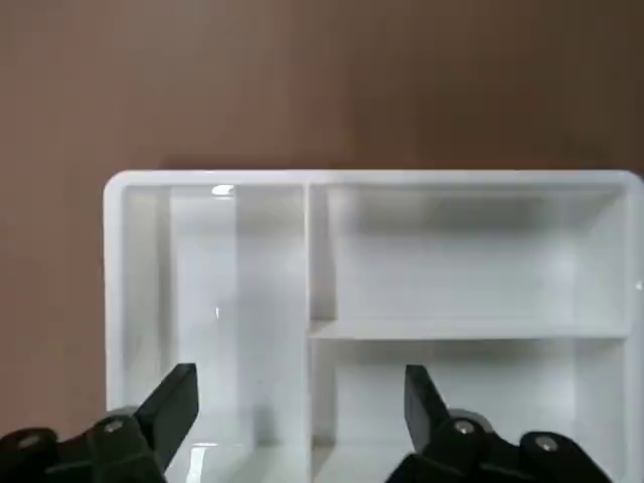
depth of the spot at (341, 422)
I'd say 19.8cm.

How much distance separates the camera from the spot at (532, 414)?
The spot at (532, 414) sits about 20.0cm away.

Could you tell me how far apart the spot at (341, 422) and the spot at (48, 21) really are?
My estimate is 25.3cm.

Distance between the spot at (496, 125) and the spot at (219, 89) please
Approximately 14.3cm.

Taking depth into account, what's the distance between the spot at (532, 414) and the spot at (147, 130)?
About 24.6cm.

